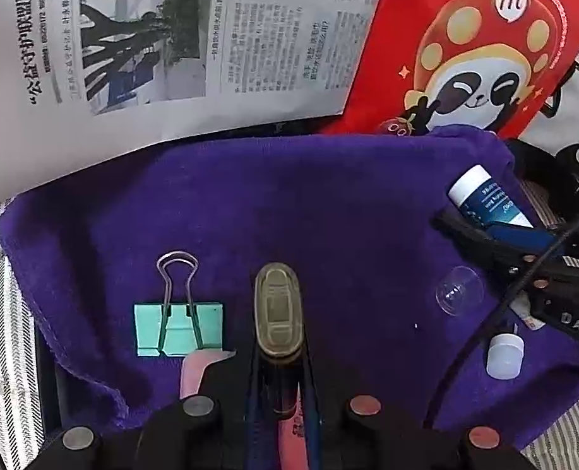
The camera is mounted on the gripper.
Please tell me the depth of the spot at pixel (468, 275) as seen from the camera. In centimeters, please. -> Looks like 24.0cm.
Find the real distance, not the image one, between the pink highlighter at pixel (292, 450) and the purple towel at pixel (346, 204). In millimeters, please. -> Estimated: 154mm.
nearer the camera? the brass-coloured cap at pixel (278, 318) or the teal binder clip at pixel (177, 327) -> Should be the brass-coloured cap.
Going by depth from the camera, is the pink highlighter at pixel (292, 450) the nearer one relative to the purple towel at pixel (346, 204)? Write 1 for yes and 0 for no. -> 1
